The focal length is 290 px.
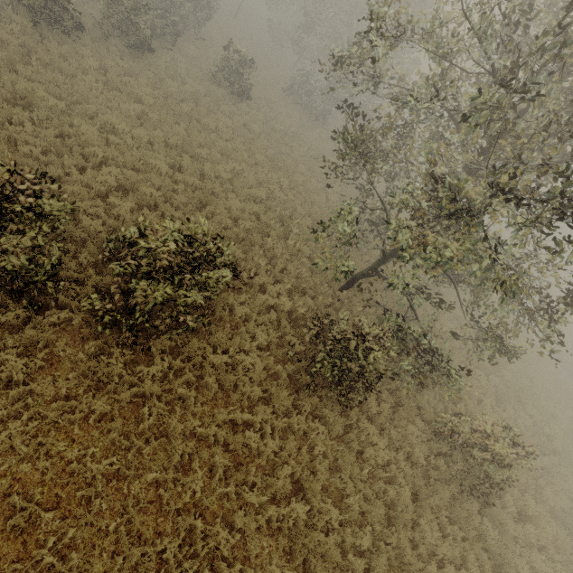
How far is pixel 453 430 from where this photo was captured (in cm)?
1007

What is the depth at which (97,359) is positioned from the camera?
20.0ft

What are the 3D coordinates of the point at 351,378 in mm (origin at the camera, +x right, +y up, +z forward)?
(1916, -2726, 8597)

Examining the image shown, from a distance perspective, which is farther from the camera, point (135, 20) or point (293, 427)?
point (135, 20)

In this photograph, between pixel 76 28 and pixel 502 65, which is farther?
pixel 76 28

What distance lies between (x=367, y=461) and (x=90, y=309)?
841 cm

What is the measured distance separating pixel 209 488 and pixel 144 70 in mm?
17868

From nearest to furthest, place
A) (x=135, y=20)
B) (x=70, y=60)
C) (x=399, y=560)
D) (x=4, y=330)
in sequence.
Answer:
(x=4, y=330), (x=399, y=560), (x=70, y=60), (x=135, y=20)

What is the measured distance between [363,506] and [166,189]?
37.6ft

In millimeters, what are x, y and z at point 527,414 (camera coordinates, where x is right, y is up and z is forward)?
(12700, -6747, 15245)

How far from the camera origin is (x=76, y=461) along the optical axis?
5.22 m

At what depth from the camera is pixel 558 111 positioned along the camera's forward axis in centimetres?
648

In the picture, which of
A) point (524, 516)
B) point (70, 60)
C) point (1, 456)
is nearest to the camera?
point (1, 456)

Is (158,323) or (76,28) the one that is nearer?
(158,323)

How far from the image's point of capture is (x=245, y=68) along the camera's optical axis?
18.7 metres

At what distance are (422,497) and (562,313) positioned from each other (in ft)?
20.5

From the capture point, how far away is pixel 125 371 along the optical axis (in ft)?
19.3

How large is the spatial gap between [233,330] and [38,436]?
15.5 ft

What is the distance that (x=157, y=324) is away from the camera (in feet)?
19.7

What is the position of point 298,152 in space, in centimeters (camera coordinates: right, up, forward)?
(81, 905, 1947)

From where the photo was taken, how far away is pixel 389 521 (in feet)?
25.3
